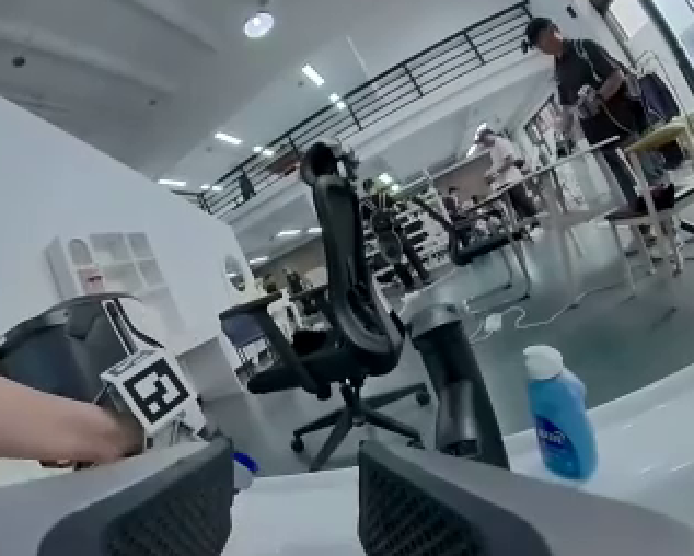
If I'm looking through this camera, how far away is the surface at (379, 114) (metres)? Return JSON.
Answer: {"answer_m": 5.932}
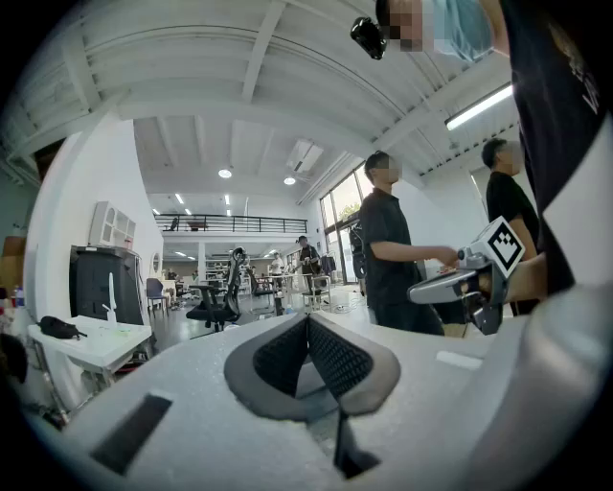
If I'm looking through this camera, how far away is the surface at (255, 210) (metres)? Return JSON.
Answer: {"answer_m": 7.179}
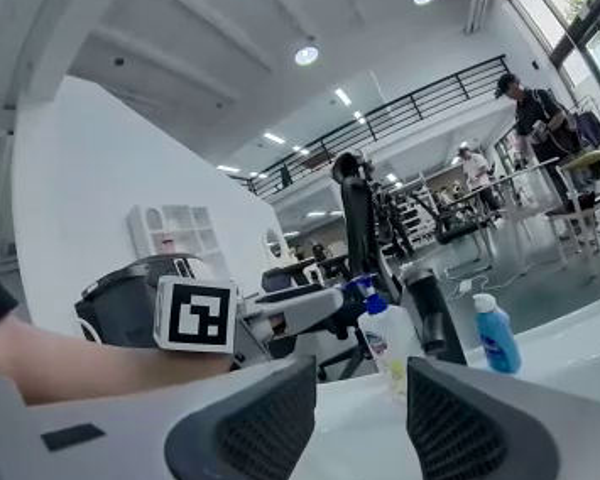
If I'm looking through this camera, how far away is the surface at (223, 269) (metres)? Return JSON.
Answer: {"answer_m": 3.330}
